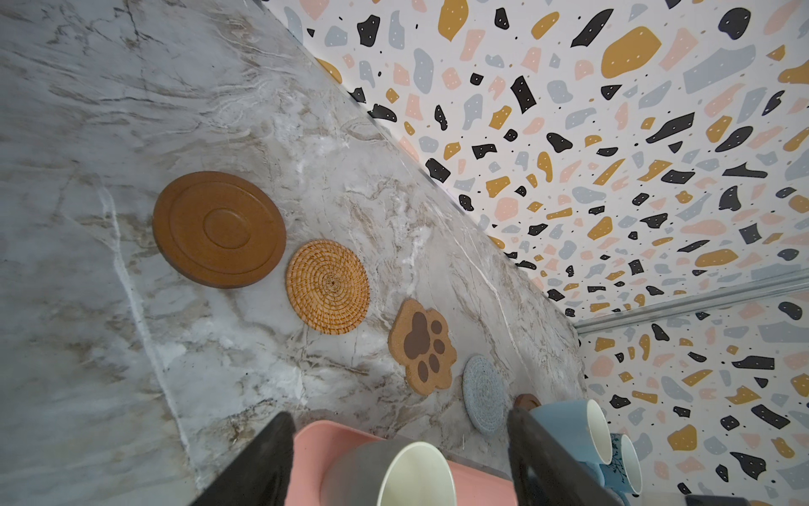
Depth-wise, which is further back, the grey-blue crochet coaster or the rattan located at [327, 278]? grey-blue crochet coaster
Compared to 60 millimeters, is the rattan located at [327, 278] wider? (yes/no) Yes
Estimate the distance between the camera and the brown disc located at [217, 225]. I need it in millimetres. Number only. 267
